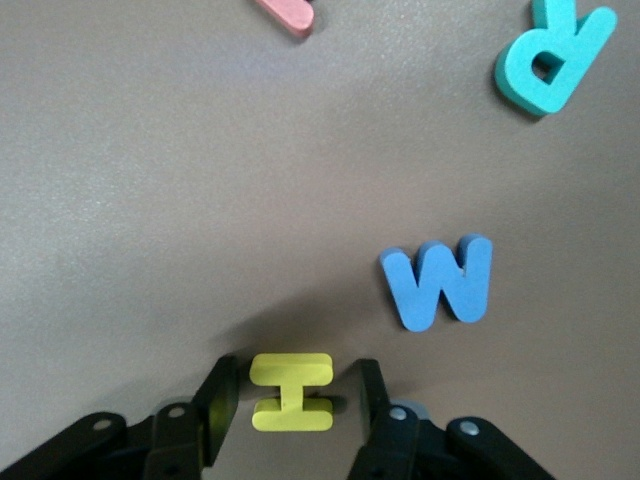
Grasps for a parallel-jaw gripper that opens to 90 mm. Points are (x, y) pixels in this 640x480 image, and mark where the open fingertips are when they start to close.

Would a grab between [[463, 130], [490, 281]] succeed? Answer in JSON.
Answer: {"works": false, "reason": "finger_hits_object"}

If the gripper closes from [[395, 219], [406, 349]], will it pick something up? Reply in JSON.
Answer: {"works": true}

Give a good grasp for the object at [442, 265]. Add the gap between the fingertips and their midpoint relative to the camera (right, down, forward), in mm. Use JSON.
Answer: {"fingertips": [[355, 295], [516, 267]], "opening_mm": 60, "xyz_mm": [42, 14, 142]}

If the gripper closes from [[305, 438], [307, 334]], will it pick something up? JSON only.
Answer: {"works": true}

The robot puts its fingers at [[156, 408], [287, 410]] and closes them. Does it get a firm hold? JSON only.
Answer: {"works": false, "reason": "finger_hits_object"}

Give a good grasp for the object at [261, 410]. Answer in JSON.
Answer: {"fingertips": [[226, 389], [360, 387]]}

